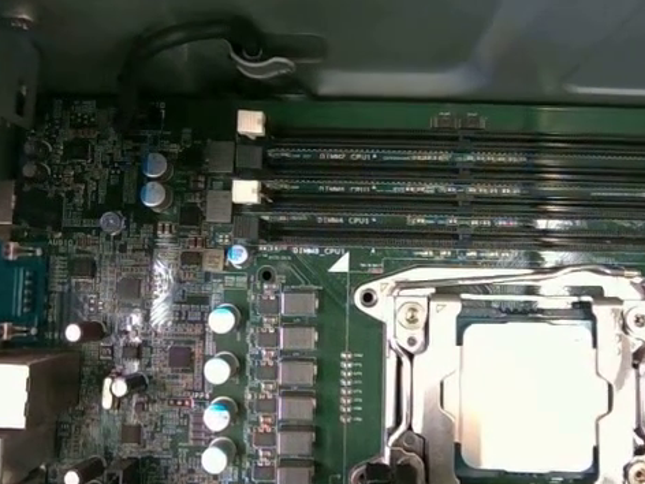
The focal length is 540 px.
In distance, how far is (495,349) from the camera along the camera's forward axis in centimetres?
15.8

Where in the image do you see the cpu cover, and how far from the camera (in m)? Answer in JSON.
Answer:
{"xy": [634, 347], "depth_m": 0.158}

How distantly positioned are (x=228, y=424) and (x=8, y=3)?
0.120 m

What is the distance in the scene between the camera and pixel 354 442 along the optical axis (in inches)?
6.49

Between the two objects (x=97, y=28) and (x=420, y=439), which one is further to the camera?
(x=420, y=439)

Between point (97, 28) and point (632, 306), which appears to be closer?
point (97, 28)

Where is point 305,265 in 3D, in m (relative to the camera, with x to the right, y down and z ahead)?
(-0.005, 0.007, 0.169)

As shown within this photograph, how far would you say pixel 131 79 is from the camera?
145 millimetres

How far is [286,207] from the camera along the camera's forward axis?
6.64 inches

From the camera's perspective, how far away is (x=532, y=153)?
6.63 inches

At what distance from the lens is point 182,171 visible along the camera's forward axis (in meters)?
0.173

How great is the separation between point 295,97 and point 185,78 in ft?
0.115

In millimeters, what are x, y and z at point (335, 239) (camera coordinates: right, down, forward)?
(4, -1, 169)

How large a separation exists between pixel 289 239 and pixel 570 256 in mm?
88

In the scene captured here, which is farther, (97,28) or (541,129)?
(541,129)

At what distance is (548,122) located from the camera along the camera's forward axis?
169 mm

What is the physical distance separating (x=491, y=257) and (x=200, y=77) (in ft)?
0.341

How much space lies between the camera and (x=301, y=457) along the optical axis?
16.3cm
